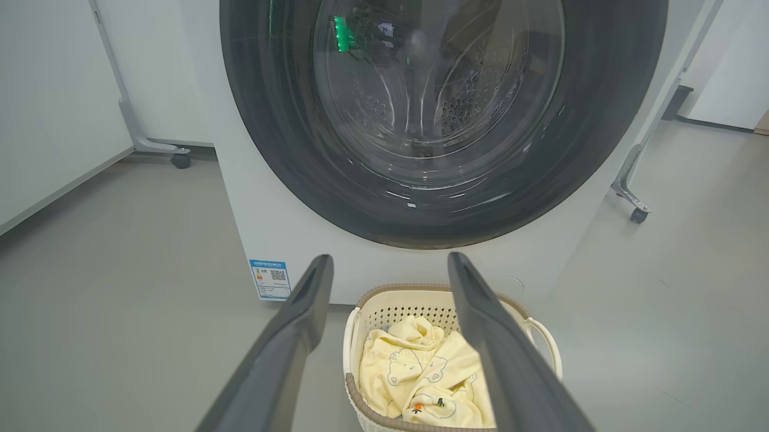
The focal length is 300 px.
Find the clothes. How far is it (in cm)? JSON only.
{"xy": [414, 366], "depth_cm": 45.2}
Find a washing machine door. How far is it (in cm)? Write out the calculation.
Location: (270, 120)
Edges: (245, 124), (629, 124)
Apparent size = 629 - 245 = 384 px
Actual size ~ 44.3 cm
Distance = focal length * actual size / apparent size = 300 * 44.3 / 384 = 34.6 cm
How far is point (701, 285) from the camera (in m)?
0.756
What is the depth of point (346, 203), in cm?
41.0
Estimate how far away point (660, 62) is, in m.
0.337
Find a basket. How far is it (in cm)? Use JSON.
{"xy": [384, 297], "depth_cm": 48.7}
